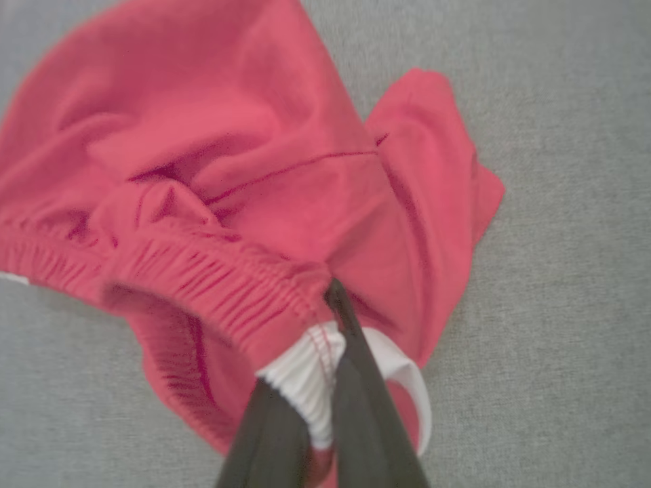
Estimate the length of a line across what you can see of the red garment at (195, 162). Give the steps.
True span ≈ 19.4 cm
Opposite edges: (49, 52), (436, 343)
Span in the image = sqrt((436 - 49)^2 + (343 - 52)^2) = 484 px
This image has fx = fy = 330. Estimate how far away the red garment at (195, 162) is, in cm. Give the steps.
Distance = focal length * true span / span in the image = 330 * 19.4 / 484 = 13.2 cm
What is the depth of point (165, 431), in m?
0.159
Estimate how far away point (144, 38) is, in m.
0.125
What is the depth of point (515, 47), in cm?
16.9
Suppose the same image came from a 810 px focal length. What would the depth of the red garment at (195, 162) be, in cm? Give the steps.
Distance = focal length * true span / span in the image = 810 * 19.4 / 484 = 32.5 cm
